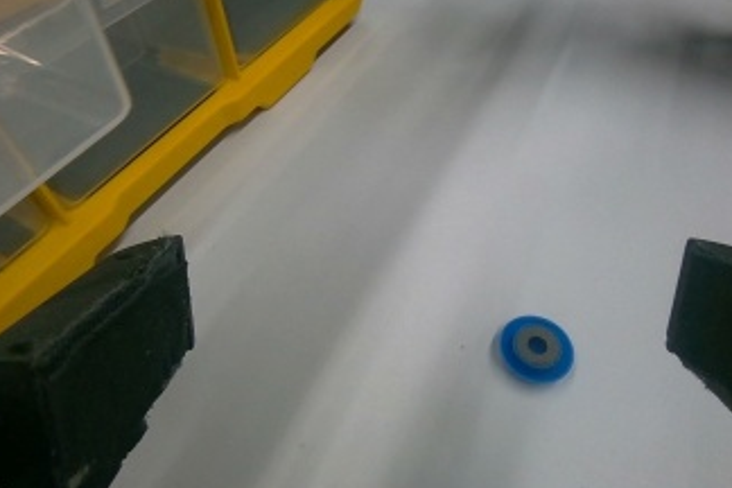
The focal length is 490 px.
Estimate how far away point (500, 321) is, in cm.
21.2
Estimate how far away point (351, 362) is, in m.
0.202
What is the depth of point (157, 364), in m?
0.073
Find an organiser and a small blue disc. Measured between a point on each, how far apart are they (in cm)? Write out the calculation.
Organiser: at (147, 1), depth ≈ 20.6 cm
Small blue disc: at (534, 340), depth ≈ 20.1 cm
Offset in the image plane ≈ 21.5 cm
Depth offset = 20.6 - 20.1 = 0.5 cm
Distance = sqrt(offset in the image plane^2 + depth offset^2) = sqrt(21.5^2 + 0.5^2) = 21.5 cm
